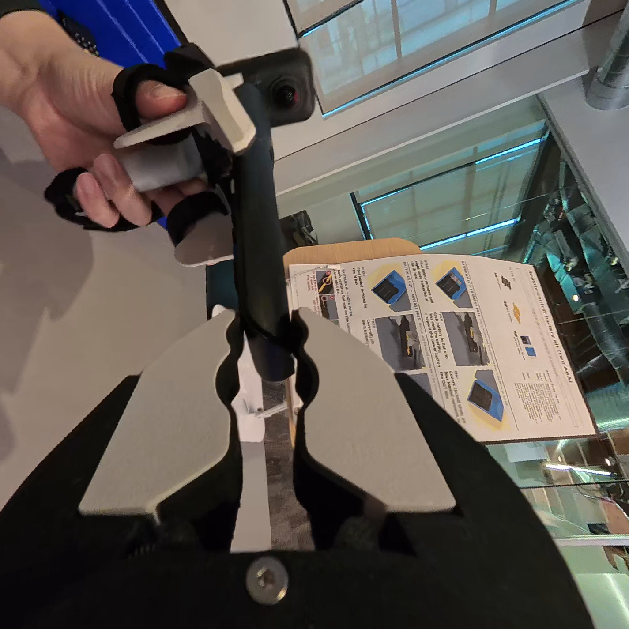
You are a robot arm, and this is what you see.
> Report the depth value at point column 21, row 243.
28.8 centimetres
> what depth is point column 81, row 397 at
30.6 centimetres
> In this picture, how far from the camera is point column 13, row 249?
27.9 centimetres
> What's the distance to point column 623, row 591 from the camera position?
378.9 centimetres
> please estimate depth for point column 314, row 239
446.0 centimetres
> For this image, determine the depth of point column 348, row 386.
9.2 centimetres
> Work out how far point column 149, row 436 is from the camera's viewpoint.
7.2 centimetres
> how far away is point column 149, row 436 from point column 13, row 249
31.8 centimetres
